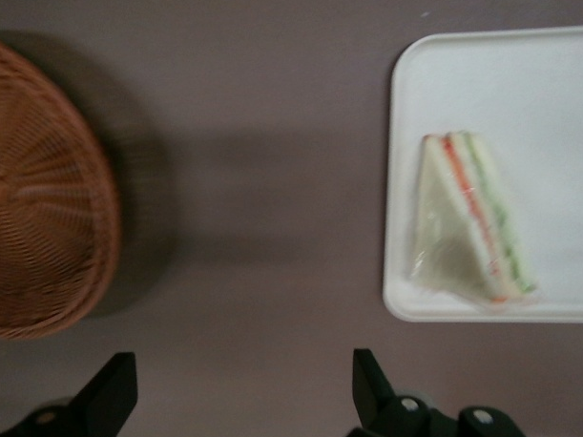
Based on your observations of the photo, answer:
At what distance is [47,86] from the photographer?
29.4cm

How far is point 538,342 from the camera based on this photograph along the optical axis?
1.257ft

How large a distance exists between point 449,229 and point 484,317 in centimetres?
11.1

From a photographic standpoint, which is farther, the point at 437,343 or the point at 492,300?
the point at 437,343

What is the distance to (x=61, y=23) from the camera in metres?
0.333

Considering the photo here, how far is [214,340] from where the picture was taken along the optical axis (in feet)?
1.392

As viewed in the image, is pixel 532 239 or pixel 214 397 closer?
pixel 532 239

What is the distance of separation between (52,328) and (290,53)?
0.353 meters

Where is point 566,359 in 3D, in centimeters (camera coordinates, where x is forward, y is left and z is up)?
(38.6, -29.6, -15.1)

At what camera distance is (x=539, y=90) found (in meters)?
0.309

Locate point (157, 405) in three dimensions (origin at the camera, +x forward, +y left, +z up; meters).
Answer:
(0.464, 0.169, -0.238)

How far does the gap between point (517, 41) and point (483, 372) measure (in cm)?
33.4

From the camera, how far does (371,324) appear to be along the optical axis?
39.8 centimetres

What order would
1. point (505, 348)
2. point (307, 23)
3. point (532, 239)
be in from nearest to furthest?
point (307, 23), point (532, 239), point (505, 348)

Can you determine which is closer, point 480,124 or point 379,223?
point 480,124

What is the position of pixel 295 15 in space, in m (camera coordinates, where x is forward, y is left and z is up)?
(0.313, -0.003, 0.170)

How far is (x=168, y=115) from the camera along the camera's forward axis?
34.9 cm

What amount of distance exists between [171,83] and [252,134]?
85 millimetres

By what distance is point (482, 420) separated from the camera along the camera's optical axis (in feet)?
0.315

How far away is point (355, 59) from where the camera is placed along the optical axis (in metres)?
0.319

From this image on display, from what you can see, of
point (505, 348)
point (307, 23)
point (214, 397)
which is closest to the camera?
point (307, 23)

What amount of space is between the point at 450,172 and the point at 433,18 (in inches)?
5.08

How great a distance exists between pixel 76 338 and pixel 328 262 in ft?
1.041
